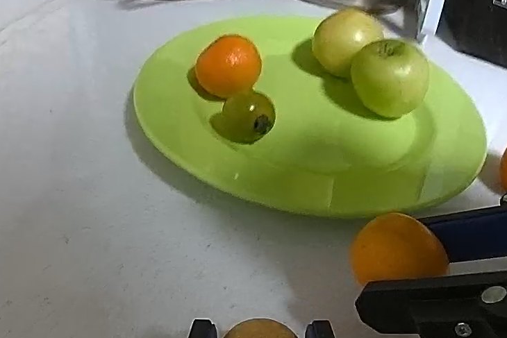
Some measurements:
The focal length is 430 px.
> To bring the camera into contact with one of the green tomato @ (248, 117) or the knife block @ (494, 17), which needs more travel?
the knife block
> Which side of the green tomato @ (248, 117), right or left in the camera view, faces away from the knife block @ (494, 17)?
left
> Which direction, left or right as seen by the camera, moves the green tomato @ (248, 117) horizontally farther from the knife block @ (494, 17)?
left
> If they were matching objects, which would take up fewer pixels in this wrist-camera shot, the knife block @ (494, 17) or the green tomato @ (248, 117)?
the knife block
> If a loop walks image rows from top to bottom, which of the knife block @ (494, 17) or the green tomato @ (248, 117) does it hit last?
the green tomato
